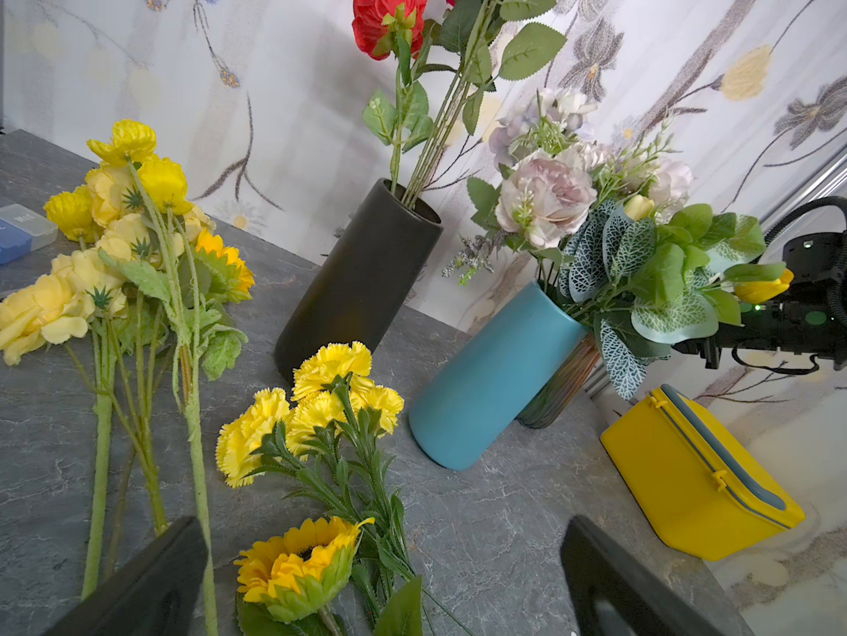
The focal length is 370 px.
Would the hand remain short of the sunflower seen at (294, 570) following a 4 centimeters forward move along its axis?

yep

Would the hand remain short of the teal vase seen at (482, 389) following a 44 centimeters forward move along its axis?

nope

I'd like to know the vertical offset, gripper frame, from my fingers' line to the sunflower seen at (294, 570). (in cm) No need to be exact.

The sunflower seen at (294, 570) is 13 centimeters down.

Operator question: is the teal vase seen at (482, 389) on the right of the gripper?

yep

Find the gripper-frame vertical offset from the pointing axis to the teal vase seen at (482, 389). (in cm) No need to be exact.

Go 13 centimeters down.

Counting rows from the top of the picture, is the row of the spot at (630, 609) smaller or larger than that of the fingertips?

The row number is larger for the spot at (630, 609).

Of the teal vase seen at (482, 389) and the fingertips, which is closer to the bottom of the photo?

The fingertips are nearer the bottom of the photo than the teal vase seen at (482, 389).

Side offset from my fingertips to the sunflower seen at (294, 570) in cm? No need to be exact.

Close to 5 centimeters left.

